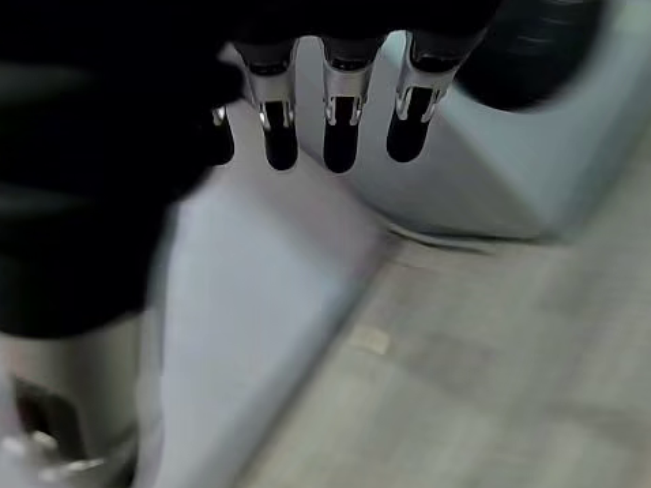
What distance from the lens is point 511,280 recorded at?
85.5cm

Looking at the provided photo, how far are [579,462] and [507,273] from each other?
37.1 centimetres

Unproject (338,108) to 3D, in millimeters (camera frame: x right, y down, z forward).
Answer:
(5, -51, 167)

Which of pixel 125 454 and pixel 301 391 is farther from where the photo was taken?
pixel 301 391

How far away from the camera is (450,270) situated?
986 millimetres

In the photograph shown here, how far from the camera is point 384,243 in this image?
1.242 m

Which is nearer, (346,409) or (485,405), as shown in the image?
(485,405)

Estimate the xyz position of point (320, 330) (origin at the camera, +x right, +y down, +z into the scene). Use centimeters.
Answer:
(-1.4, 24.2, 119.3)

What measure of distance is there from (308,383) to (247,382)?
177 mm

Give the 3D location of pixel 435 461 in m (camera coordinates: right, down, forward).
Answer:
(0.184, 0.367, 0.725)

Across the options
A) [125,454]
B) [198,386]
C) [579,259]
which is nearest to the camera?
[125,454]

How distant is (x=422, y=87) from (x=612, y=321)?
69.4 cm

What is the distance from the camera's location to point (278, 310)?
3.785 ft

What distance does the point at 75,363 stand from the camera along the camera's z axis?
0.097 meters

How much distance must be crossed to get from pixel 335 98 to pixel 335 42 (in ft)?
0.140

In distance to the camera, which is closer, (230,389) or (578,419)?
(578,419)

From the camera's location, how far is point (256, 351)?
44.90 inches

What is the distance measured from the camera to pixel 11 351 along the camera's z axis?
0.095m

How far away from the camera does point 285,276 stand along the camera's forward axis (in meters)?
1.148

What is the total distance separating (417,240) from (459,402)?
476 millimetres

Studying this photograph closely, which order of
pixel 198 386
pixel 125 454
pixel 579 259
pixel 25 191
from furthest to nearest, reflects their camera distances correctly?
1. pixel 198 386
2. pixel 579 259
3. pixel 125 454
4. pixel 25 191

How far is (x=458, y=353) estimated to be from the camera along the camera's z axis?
2.727 ft

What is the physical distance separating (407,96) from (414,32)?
5.7 centimetres
